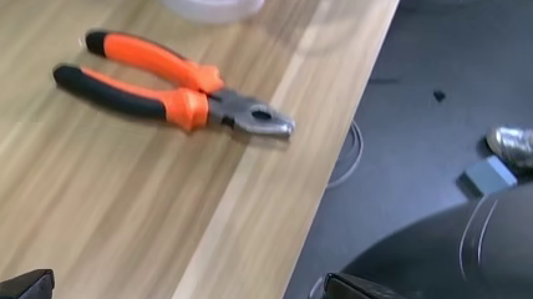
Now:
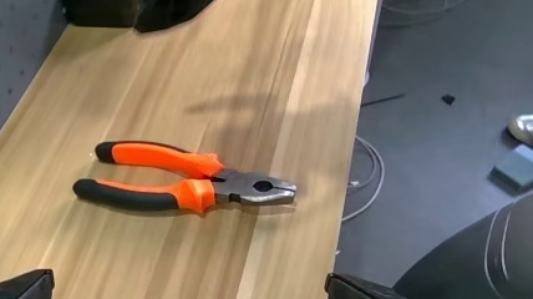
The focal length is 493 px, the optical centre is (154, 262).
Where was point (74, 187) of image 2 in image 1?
[54, 72]
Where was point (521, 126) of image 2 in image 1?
[498, 138]
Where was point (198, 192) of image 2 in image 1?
[191, 105]
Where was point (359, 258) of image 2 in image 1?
[321, 231]
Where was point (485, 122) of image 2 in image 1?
[466, 127]
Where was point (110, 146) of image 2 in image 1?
[103, 36]
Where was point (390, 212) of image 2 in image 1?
[358, 193]
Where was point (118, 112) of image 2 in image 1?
[119, 3]
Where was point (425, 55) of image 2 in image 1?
[428, 45]
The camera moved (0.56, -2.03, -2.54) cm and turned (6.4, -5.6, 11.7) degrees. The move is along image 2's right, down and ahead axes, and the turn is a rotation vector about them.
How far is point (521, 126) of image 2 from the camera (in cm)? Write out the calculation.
Same point in image 1: (498, 138)
Lens distortion: too large to triangulate
Depth ≈ 103.0 cm
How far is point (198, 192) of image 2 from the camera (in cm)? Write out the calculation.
Same point in image 1: (191, 105)
Lens distortion: small
Without the rotation = (191, 105) rotated by (-6.4, 5.6, -11.7) degrees = (211, 153)
Parallax in y = 153 - 192 = -39 px
Pixels from centre = 153 - 262 = -109 px
Depth = (focal length * move down - pixels from centre * move ahead) / parallax = (493 * (-2.03) - (-109) * (-2.54)) / (-39) = (-1000.79 - 276.86) / (-39) = -1277.65 / (-39) = 32.8 cm
